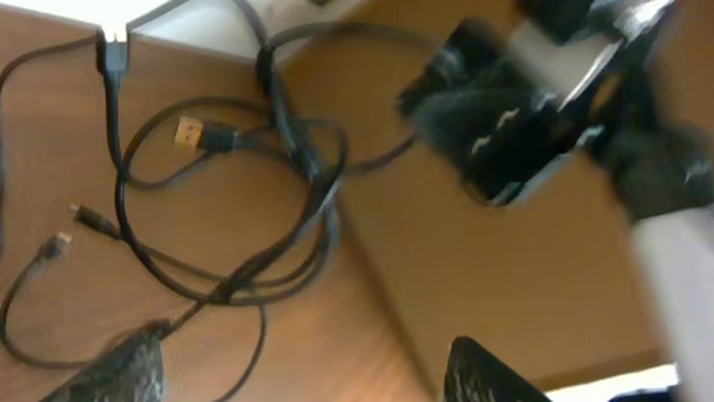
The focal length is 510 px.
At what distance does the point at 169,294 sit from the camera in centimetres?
59.5

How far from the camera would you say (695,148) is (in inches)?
13.45

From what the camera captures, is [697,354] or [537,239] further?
[537,239]

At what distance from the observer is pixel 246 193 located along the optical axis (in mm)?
830

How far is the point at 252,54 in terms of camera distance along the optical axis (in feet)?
3.418

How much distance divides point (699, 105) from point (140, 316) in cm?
90.9

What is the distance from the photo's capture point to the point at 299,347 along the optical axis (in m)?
0.765

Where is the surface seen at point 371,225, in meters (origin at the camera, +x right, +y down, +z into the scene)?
(0.030, 0.053, 1.139)

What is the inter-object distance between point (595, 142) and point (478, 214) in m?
0.696

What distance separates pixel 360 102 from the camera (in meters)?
1.125

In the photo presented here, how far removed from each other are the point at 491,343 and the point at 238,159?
62.3cm

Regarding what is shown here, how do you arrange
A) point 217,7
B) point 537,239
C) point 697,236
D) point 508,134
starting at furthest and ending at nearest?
point 537,239
point 217,7
point 697,236
point 508,134

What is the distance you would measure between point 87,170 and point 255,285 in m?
0.288

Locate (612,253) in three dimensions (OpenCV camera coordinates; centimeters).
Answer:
(45.5, 9.3, 95.8)

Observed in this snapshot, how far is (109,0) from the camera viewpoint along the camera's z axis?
0.661 metres

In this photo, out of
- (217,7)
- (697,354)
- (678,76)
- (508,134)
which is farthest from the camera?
(678,76)

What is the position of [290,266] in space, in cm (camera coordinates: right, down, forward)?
(-11.2, 10.7, 84.4)

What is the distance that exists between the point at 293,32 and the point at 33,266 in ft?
2.387

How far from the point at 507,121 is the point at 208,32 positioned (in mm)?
726

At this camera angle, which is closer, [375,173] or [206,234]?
[206,234]

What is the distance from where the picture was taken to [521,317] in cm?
103.1

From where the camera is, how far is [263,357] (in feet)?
2.258

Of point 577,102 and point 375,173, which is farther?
point 375,173
